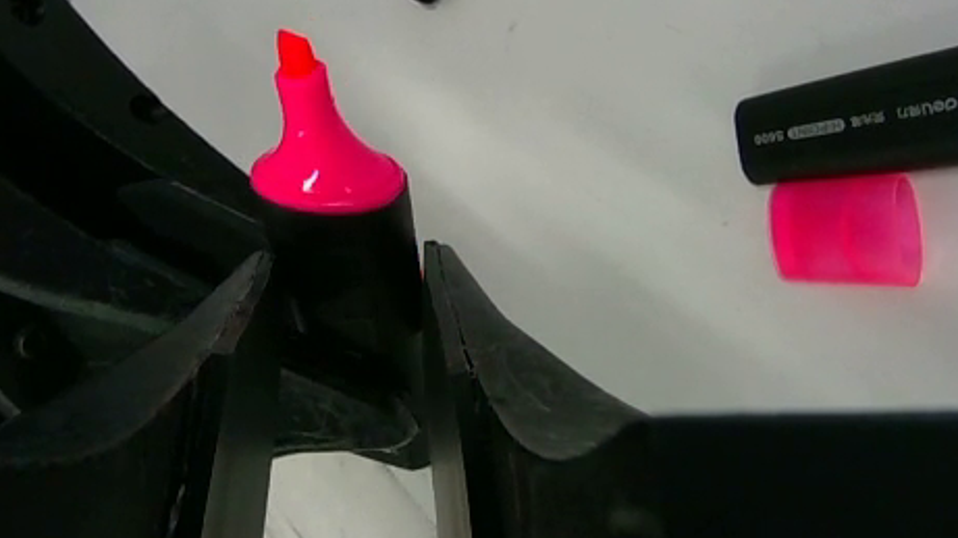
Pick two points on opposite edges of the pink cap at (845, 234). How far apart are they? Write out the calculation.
True span ≈ 2.5 cm
Edges: (845, 179), (845, 283)
Span in pixels = 283 − 179 = 104 px
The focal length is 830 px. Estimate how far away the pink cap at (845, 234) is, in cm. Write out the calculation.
Distance = focal length × true span / span in pixels = 830 × 2.5 / 104 = 20.0 cm
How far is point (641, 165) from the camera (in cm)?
25.2
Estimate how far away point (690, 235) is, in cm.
23.9
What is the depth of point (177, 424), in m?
0.074
